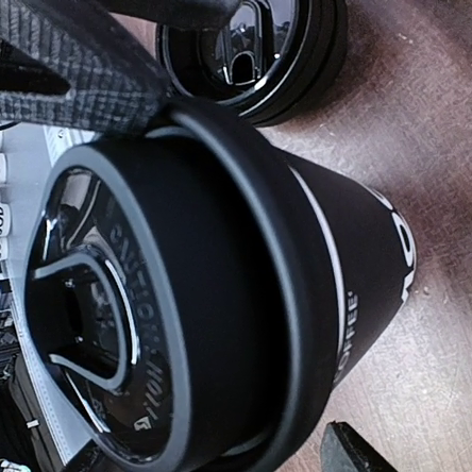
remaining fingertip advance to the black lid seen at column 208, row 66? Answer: around 12.2 cm
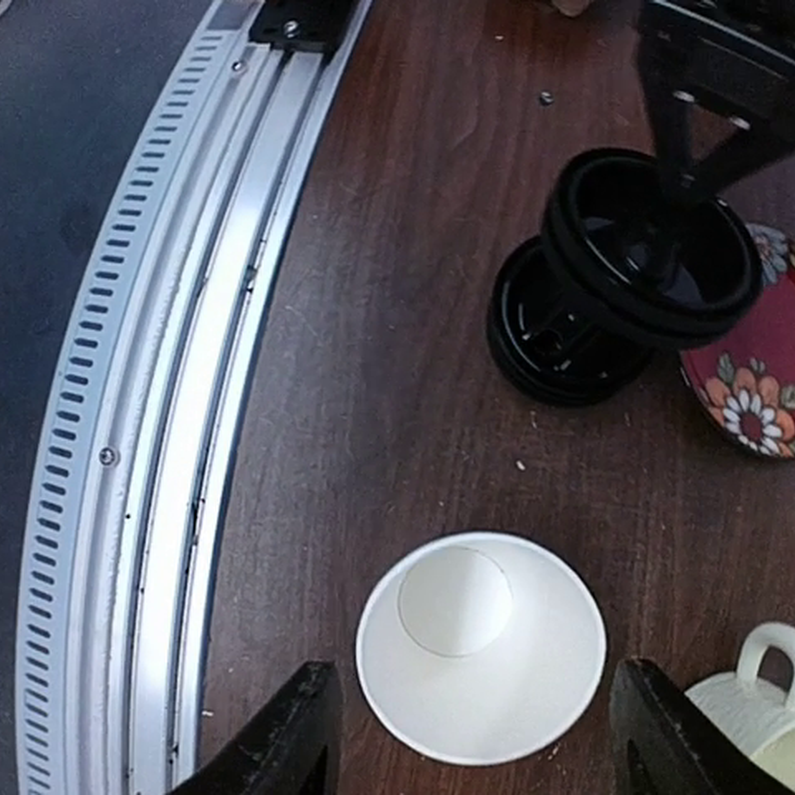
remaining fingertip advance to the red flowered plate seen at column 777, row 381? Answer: around 24.2 cm
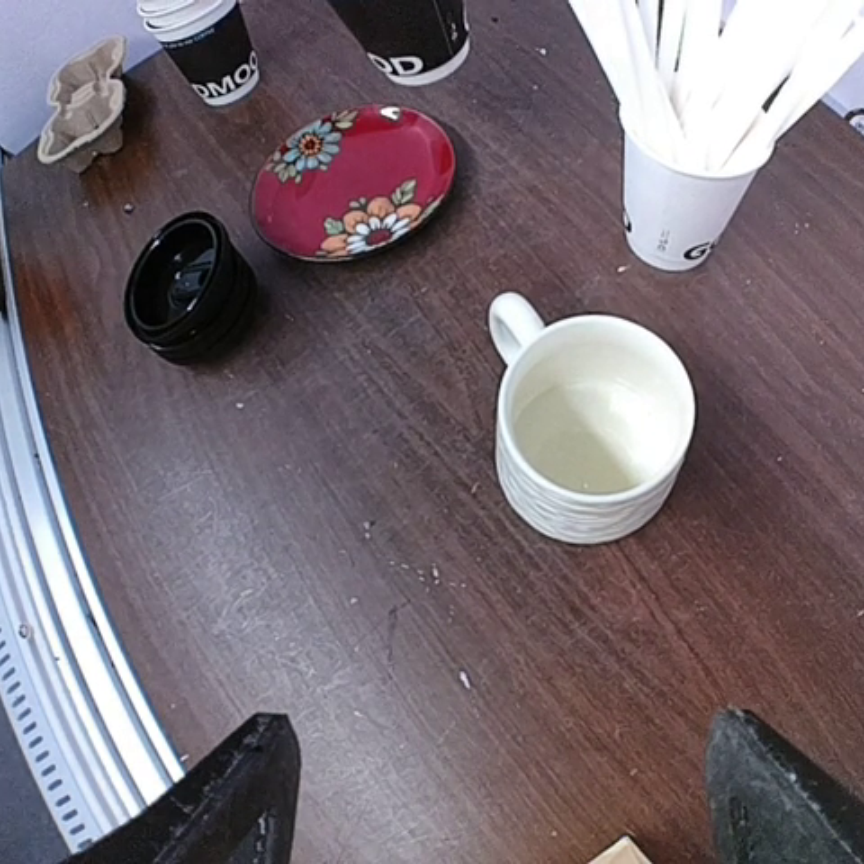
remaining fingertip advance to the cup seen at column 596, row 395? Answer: around 24.2 cm
